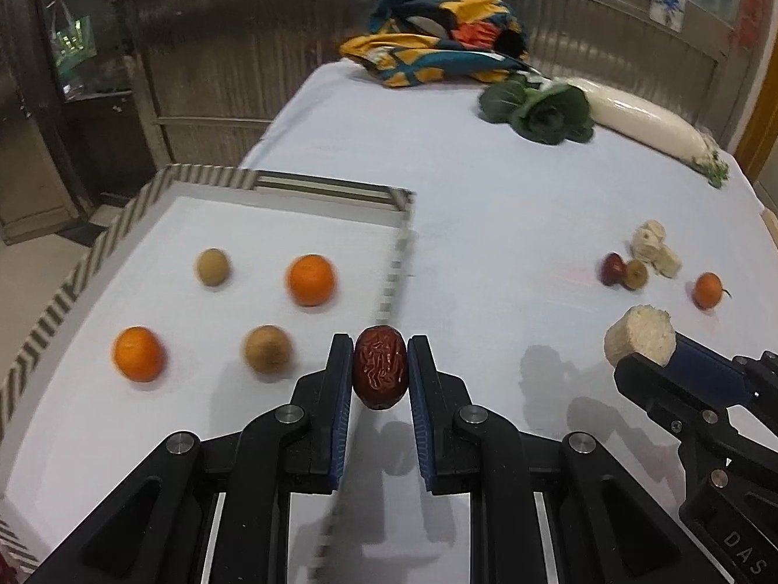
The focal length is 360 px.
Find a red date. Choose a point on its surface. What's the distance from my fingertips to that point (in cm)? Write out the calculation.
Where the fingertips would meet: at (377, 356), depth ≈ 13.1 cm
Red date: at (380, 367), depth ≈ 11.1 cm
Forward = object depth − fingertip depth = 11.1 − 13.1 = -2.0 cm
Right of the fingertips ≈ 0.1 cm
Down from the fingertips ≈ -0.1 cm
Distance = √(forward² + right² + down²) = √((-2.0)² + 0.1² + (-0.1)²) = 2.0 cm
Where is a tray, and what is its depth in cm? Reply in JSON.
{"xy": [208, 176], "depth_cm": 28.2}
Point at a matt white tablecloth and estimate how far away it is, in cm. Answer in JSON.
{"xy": [499, 208], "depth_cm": 30.2}
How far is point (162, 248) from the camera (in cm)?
25.8
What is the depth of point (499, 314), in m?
0.229
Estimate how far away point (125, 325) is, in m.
0.207
